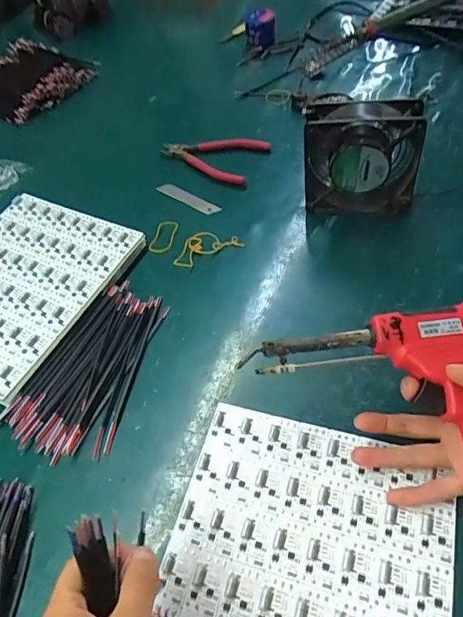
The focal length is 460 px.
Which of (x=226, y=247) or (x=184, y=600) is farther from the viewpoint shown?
(x=226, y=247)

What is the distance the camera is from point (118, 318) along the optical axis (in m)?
0.495

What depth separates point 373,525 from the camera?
35.0 centimetres

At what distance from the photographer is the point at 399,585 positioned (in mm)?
324

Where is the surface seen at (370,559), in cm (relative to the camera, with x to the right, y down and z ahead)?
(10.1, 18.2, 33.7)

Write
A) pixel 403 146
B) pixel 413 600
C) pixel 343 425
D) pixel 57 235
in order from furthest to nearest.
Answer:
pixel 57 235, pixel 403 146, pixel 343 425, pixel 413 600

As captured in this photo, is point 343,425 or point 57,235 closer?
point 343,425

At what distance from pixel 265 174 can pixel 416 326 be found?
331mm

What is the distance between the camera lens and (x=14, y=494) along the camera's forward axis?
39.4cm

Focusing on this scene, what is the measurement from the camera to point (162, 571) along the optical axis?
34.8 cm

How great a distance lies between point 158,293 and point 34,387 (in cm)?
15.7

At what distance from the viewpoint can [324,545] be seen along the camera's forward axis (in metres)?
0.347

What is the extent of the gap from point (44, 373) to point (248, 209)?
0.998ft

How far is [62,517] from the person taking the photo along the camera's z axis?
385 millimetres

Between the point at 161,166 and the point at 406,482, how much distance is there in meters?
0.499

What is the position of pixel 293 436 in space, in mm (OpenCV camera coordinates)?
(53, 110, 398)

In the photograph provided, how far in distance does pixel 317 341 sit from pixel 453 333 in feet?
0.335

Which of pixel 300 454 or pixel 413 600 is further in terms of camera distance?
pixel 300 454

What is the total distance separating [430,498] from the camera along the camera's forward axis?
1.134ft

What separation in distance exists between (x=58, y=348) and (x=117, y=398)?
0.287 feet

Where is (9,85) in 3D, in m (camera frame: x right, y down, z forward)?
(-0.364, -0.367, 0.759)

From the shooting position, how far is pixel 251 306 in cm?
49.3

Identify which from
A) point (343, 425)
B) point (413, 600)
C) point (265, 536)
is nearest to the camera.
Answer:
point (413, 600)
